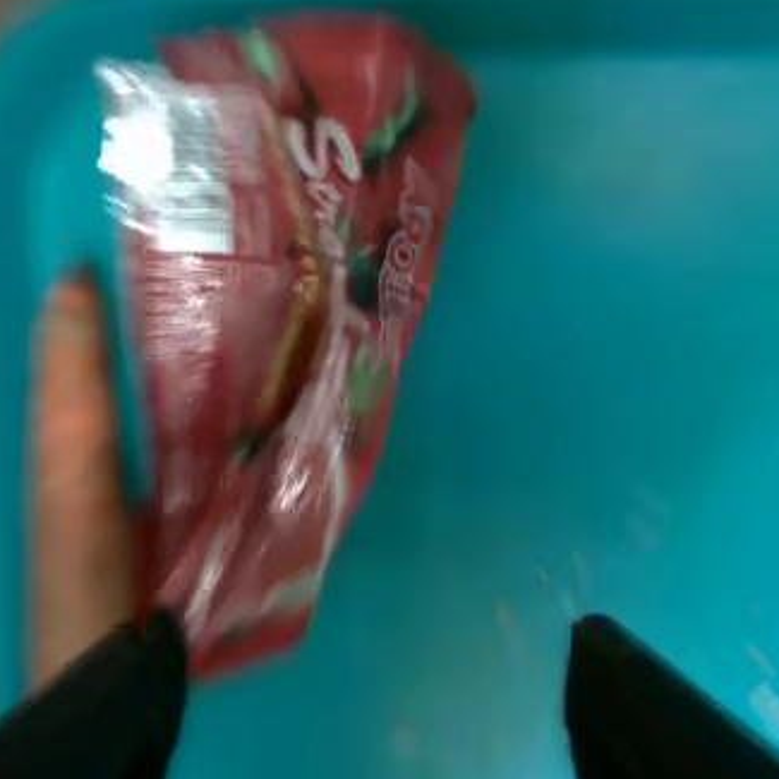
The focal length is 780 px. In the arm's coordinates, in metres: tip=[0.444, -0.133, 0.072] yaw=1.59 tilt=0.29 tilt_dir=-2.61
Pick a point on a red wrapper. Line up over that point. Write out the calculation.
Red wrapper: pixel (305, 113)
Spot straight below the gripper: (423, 459)
Error right in the image ≈ -0.018 m
Error up in the image ≈ 0.067 m
Image right, in the arm's axes = (cos(yaw), sin(yaw)) = (cos(1.59), sin(1.59)) = (-0.019, 1.000)
Image up, in the arm's axes = (-sin(yaw), cos(yaw)) = (-1.000, -0.019)
Move = error right · image right + error up · image up = -0.018 · (-0.019, 1.000) + 0.067 · (-1.000, -0.019) = (-0.067, -0.019) m
New position = tip + move = (0.444, -0.133) + (-0.067, -0.019) = (0.377, -0.152) m
Length of the move = √((-0.067)² + (-0.019)²) = 0.070 m
Lined up before the move (within 0.02 m)? 0.070 ≥ 0.02, so no
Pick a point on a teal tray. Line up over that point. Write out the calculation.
Teal tray: pixel (768, 430)
Spot straight below the gripper: (423, 459)
Error right in the image ≈ 0.069 m
Error up in the image ≈ 0.010 m
Image right, in the arm's axes = (cos(yaw), sin(yaw)) = (cos(1.59), sin(1.59)) = (-0.019, 1.000)
Image up, in the arm's axes = (-sin(yaw), cos(yaw)) = (-1.000, -0.019)
Move = error right · image right + error up · image up = 0.069 · (-0.019, 1.000) + 0.010 · (-1.000, -0.019) = (-0.011, 0.069) m
New position = tip + move = (0.444, -0.133) + (-0.011, 0.069) = (0.433, -0.064) m
Length of the move = √((-0.011)² + 0.069²) = 0.070 m
Lined up before the move (within 0.02 m)? 0.070 ≥ 0.02, so no
